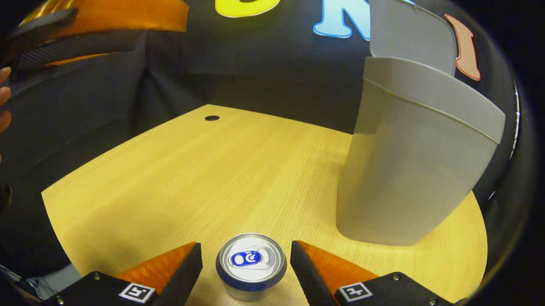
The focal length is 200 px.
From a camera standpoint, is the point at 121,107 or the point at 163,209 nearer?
the point at 163,209

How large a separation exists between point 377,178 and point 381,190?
1.7 cm

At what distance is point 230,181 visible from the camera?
1.162ft

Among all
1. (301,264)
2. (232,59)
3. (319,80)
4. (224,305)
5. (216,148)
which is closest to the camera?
(301,264)

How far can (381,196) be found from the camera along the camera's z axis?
0.666 ft

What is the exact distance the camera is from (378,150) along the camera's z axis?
0.629ft

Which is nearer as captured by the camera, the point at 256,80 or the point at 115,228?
the point at 115,228

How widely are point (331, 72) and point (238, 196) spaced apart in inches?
18.57

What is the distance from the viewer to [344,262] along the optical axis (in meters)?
0.101

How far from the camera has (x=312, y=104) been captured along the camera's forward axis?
1.956 feet

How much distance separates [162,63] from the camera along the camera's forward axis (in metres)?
0.618

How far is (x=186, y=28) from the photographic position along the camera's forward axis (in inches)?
21.53

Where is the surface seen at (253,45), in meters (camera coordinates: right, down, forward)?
(-0.047, -0.406, 0.536)

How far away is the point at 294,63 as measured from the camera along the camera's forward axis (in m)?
0.531

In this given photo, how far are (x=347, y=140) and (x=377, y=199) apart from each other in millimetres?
380

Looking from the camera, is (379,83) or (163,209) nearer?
(379,83)

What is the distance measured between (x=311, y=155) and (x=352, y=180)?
8.47 inches

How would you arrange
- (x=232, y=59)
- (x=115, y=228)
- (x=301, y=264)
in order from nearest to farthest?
1. (x=301, y=264)
2. (x=115, y=228)
3. (x=232, y=59)

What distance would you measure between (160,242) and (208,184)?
0.511 ft

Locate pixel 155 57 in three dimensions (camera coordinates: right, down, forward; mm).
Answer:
(-477, -483, 600)

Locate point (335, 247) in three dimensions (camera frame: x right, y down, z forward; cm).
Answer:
(9.9, 15.5, 23.8)

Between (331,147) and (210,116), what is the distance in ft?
1.449

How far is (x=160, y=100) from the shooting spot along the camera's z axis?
683 millimetres
